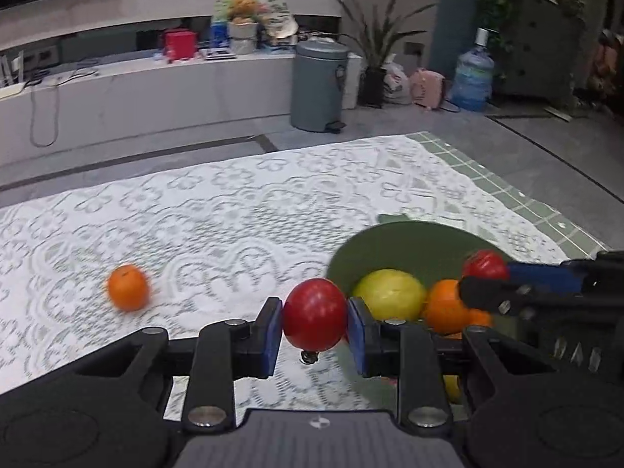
Q: Should a gripper that must stay clear of the red fruit at pixel <315, 309> avoid moving right from the orange at pixel <127, 284>, as seen by the camera?
A: yes
Q: Would nudging the red fruit at pixel <315, 309> leftward in the camera's view give it more room from the orange at pixel <127, 284>?
A: no
